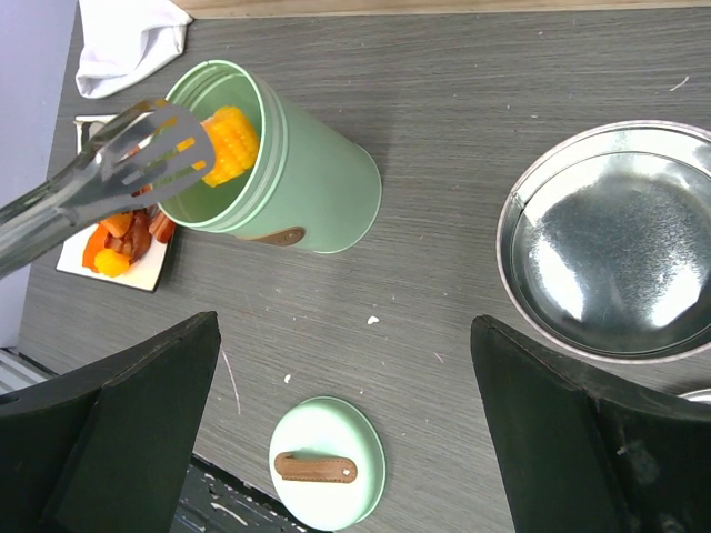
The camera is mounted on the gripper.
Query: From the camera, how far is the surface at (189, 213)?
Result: About 29.4 cm.
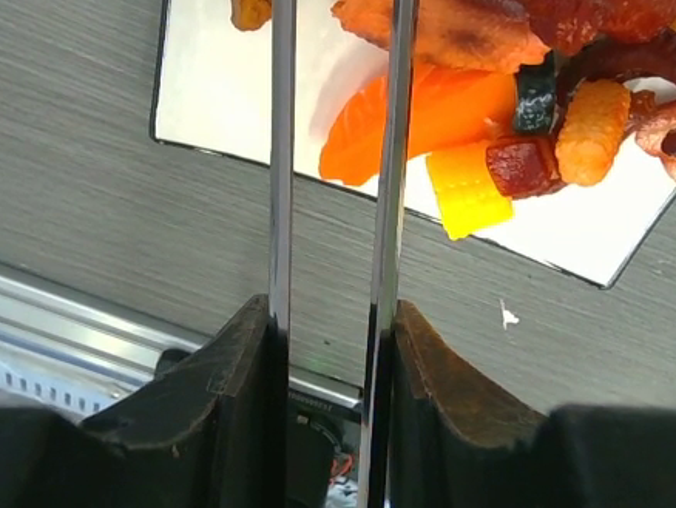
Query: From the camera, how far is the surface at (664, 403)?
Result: About 35.1 cm.
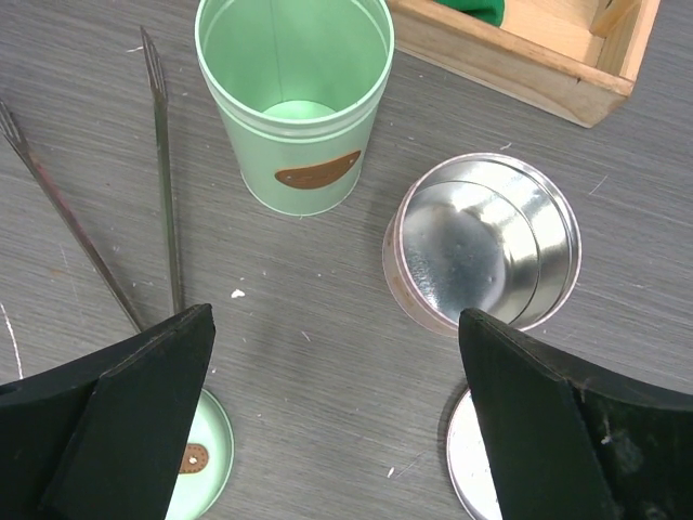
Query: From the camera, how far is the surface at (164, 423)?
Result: About 10.8 cm.
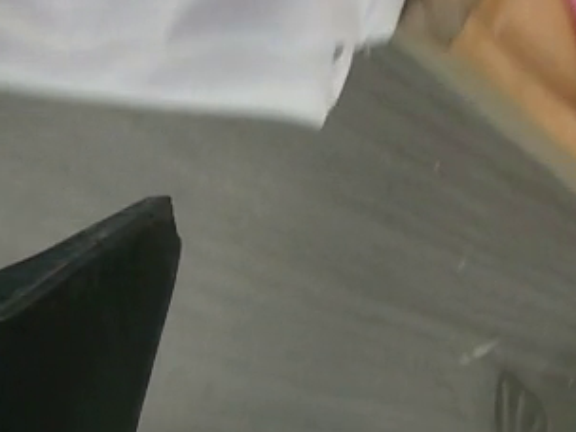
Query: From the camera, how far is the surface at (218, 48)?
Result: About 25.6 cm.
